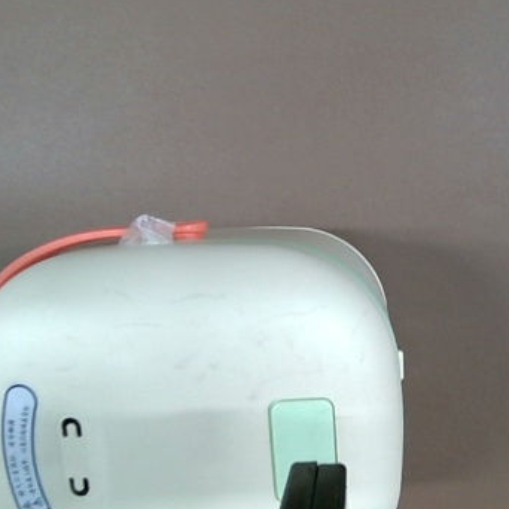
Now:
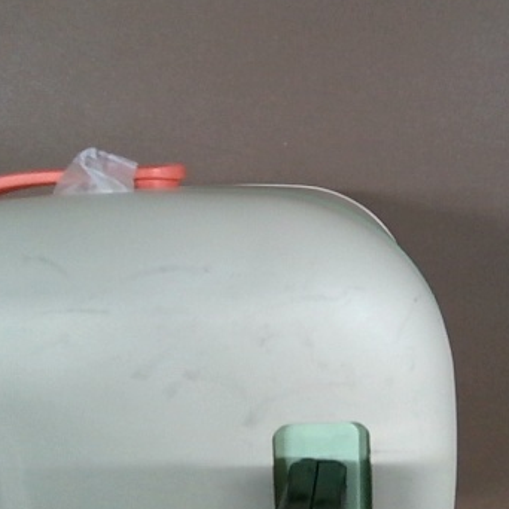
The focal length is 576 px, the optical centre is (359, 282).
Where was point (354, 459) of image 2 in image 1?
[324, 423]
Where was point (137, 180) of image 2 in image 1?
[175, 234]
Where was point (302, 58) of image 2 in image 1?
[298, 125]
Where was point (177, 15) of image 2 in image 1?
[199, 94]
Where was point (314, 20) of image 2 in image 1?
[307, 95]
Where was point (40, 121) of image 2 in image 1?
[93, 179]
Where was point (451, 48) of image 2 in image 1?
[417, 114]
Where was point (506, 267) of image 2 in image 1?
[468, 288]
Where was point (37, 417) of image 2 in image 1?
[112, 396]
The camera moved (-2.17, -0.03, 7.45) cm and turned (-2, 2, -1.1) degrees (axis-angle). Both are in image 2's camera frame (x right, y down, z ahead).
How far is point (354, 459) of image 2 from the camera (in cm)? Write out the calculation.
In image 1: (324, 423)
Lens distortion: small
Without the rotation = (324, 423) rotated by (2, -2, 1.1) degrees = (302, 401)
Parallax in y = 401 - 459 = -58 px
Pixels from centre = 401 - 282 = 119 px
Depth = (focal length · move down - pixels from centre · move ahead) / parallax = (576 · (-0.03) - 119 · 7.45) / (-58) = (-17.28 - 886.55) / (-58) = -903.83 / (-58) = 15.6 cm
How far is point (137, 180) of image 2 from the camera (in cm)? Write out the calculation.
In image 1: (175, 234)
Lens distortion: small
Without the rotation = (175, 234) rotated by (2, -2, 1.1) degrees = (153, 209)
Parallax in y = 209 - 180 = 29 px
Pixels from centre = 209 - 282 = -73 px
Depth = (focal length · move down - pixels from centre · move ahead) / parallax = (576 · (-0.03) - (-73) · 7.45) / 29 = (-17.28 - (-543.85)) / 29 = 526.57 / 29 = 18.2 cm
